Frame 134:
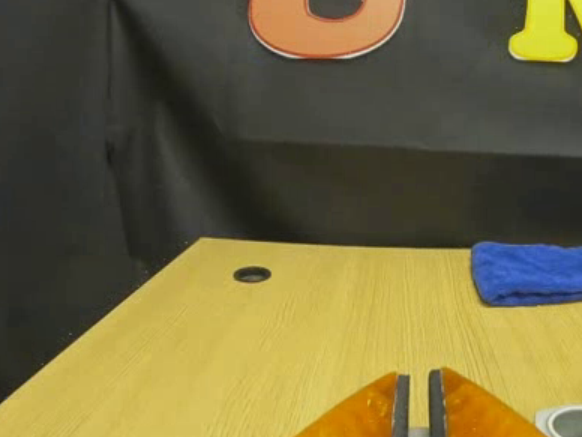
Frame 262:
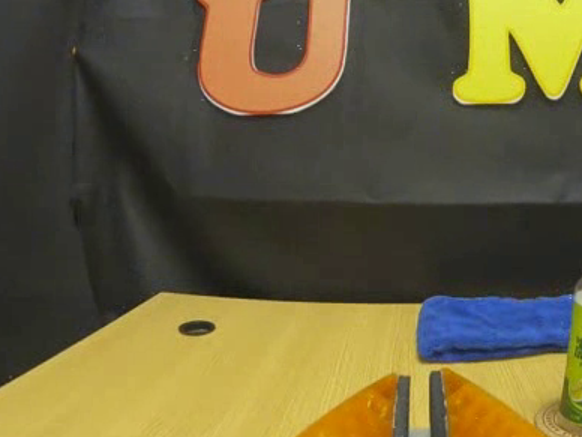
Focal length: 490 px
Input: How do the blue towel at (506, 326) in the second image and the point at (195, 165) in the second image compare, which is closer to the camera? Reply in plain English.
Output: Going with the blue towel at (506, 326) in the second image.
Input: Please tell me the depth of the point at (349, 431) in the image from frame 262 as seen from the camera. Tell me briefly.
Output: 11.5 cm.
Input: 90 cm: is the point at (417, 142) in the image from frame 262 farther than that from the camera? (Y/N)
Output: N
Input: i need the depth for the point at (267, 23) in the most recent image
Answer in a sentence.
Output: The camera is 74.8 cm from the point at (267, 23) in the most recent image.
